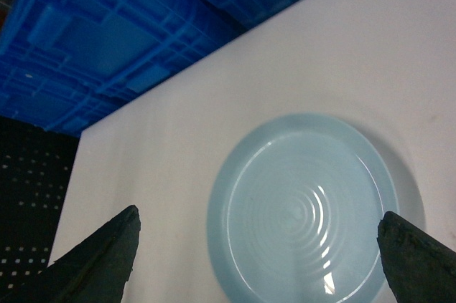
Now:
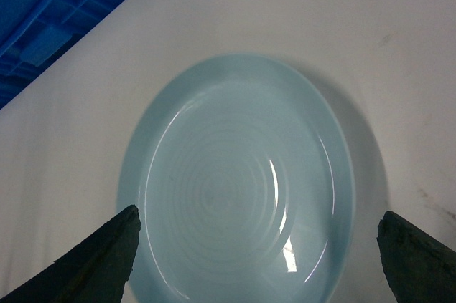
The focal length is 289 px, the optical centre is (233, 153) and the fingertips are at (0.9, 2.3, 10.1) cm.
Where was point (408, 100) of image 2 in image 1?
[447, 166]
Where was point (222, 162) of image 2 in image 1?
[293, 191]
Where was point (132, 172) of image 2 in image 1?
[220, 189]
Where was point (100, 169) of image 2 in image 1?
[188, 182]
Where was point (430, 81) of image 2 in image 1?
out of view
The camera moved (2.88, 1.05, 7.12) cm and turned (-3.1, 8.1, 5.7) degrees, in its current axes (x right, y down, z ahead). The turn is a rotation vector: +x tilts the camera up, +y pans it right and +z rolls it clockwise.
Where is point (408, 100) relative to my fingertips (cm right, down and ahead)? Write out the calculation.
In image 1: (447, 166)
Lens distortion: small
Without the rotation = (447, 166) rotated by (3.1, -8.1, -5.7) degrees = (389, 132)
Shift in y = 132 - 100 = 32 px
Pixels from centre = 132 - 153 = -21 px
Depth = (focal length * move down - pixels from centre * move ahead) / shift = (289 * 1.05 - (-21) * 7.12) / 32 = (303.45 - (-149.52)) / 32 = 452.97 / 32 = 14.2 cm
Right of the camera = (x - centre x) * depth / focal length = (408 - 233) * 14.2 / 289 = 8.6 cm
Down from the camera = (y - centre y) * depth / focal length = (100 - 153) * 14.2 / 289 = -2.6 cm
Offset = (right, down, depth) - fingertips = (8.6, -2.6, 14.2) - (0.9, 2.3, 10.1) = (7.7, -4.9, 4.1) cm
Would the fingertips close on that exact spot? no
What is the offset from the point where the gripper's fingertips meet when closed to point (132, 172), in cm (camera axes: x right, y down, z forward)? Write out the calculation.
In image 1: (220, 189)
Lens distortion: small
Without the rotation = (220, 189) rotated by (3.1, -8.1, -5.7) degrees = (182, 177)
Shift in x = 182 - 132 = 50 px
Pixels from centre = 182 - 233 = -51 px
Depth = (focal length * move right - pixels from centre * move ahead) / shift = (289 * 2.88 - (-51) * 7.12) / 50 = (832.32 - (-363.12)) / 50 = 1195.44 / 50 = 23.9 cm
Right of the camera = (x - centre x) * depth / focal length = (132 - 233) * 23.9 / 289 = -8.4 cm
Down from the camera = (y - centre y) * depth / focal length = (172 - 153) * 23.9 / 289 = 1.6 cm
Offset = (right, down, depth) - fingertips = (-8.4, 1.6, 23.9) - (0.9, 2.3, 10.1) = (-9.3, -0.7, 13.8) cm
Would the fingertips close on that exact spot? no
